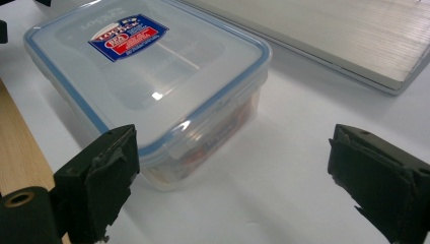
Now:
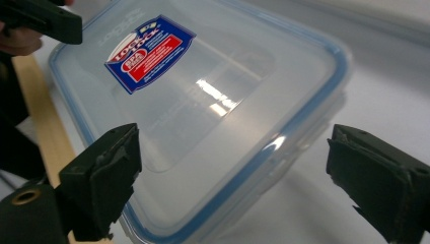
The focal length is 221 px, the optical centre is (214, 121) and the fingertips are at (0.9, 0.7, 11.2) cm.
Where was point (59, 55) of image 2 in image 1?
[35, 32]
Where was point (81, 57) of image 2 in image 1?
[62, 36]
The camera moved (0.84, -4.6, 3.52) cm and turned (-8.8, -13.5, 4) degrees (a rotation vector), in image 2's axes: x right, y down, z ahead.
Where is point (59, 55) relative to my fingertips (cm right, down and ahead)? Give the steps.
Match in image 1: (35, 32)
Lens distortion: small
With the camera's turn undone = (35, 32) rotated by (8.8, 13.5, -4) degrees = (94, 17)
Parallax in y = 17 - 55 = -38 px
Pixels from centre = 17 - 121 = -104 px
Depth = (focal length * move down - pixels from centre * move ahead) / parallax = (221 * (-4.6) - (-104) * 3.52) / (-38) = (-1016.6 - (-366.08)) / (-38) = -650.52 / (-38) = 17.1 cm
Right of the camera = (x - centre x) * depth / focal length = (59 - 214) * 17.1 / 221 = -12.0 cm
Down from the camera = (y - centre y) * depth / focal length = (55 - 121) * 17.1 / 221 = -5.1 cm
Offset = (right, down, depth) - fingertips = (-12.0, -5.1, 17.1) - (0.9, 0.7, 11.2) = (-12.9, -5.8, 5.9) cm
Between the fingers? no
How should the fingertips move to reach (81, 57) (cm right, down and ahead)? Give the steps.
Match in image 1: (62, 36)
Lens distortion: small
With the camera's turn undone = (62, 36) rotated by (8.8, 13.5, -4) degrees = (116, 17)
Parallax in y = 17 - 57 = -40 px
Pixels from centre = 17 - 121 = -104 px
Depth = (focal length * move down - pixels from centre * move ahead) / parallax = (221 * (-4.6) - (-104) * 3.52) / (-40) = (-1016.6 - (-366.08)) / (-40) = -650.52 / (-40) = 16.3 cm
Right of the camera = (x - centre x) * depth / focal length = (81 - 214) * 16.3 / 221 = -9.8 cm
Down from the camera = (y - centre y) * depth / focal length = (57 - 121) * 16.3 / 221 = -4.7 cm
Offset = (right, down, depth) - fingertips = (-9.8, -4.7, 16.3) - (0.9, 0.7, 11.2) = (-10.7, -5.4, 5.1) cm
Between the fingers? no
